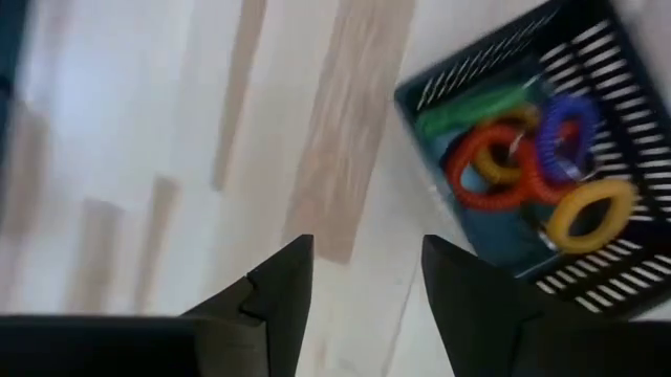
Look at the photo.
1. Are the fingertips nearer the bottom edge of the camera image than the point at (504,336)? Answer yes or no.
No.
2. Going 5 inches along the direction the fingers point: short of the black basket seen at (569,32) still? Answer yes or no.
no
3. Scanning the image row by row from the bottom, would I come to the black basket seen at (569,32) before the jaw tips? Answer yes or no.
No.
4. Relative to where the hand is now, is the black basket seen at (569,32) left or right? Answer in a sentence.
Horizontally, the black basket seen at (569,32) is offset from the gripper to the right.
